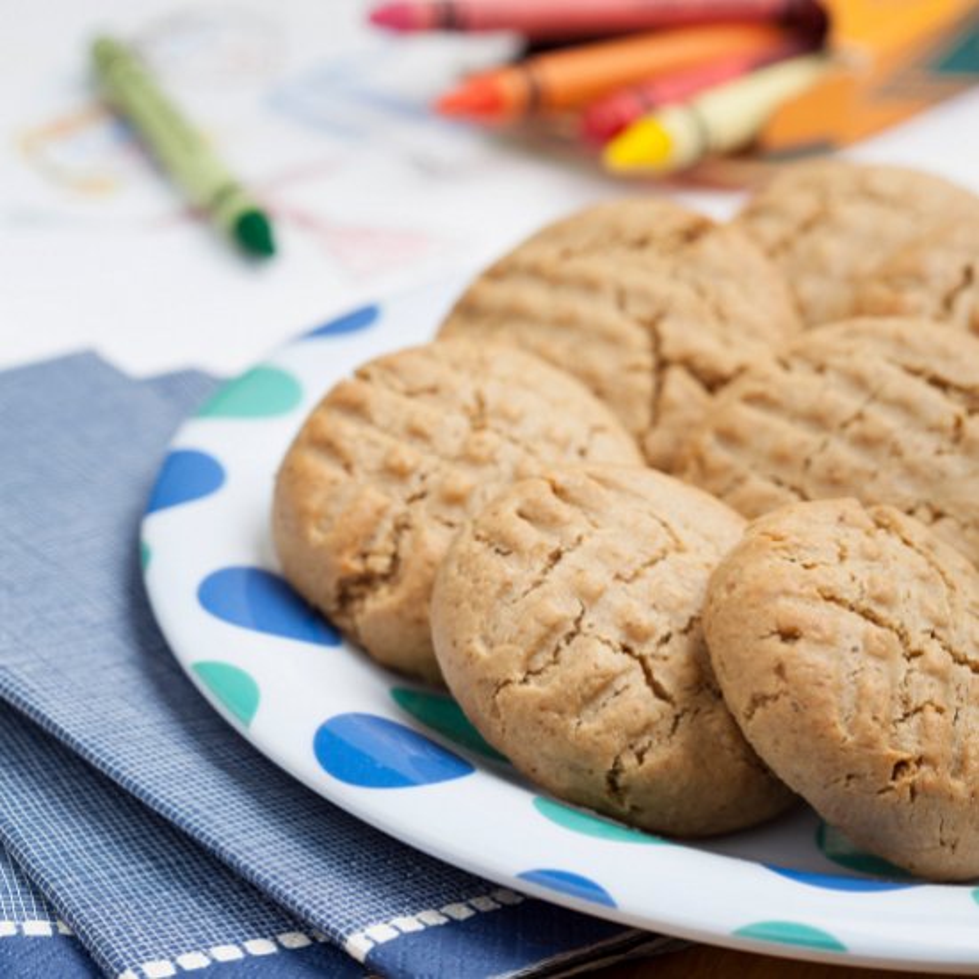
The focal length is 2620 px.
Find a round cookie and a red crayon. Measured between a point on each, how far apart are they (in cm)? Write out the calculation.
Round cookie: at (419, 477), depth ~ 43.4 cm
Red crayon: at (673, 89), depth ~ 61.8 cm
Difference across the image ~ 10.8 cm
Depth difference = 61.8 - 43.4 = 18.4 cm
Distance = sqrt(difference across the image**2 + depth difference**2) = sqrt(10.8**2 + 18.4**2) = 21.3 cm
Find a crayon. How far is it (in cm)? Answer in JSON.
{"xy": [598, 70], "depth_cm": 62.3}
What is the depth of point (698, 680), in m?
0.404
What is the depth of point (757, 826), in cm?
40.9
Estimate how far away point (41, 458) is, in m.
0.482
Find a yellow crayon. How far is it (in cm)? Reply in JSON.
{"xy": [711, 120], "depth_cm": 60.2}
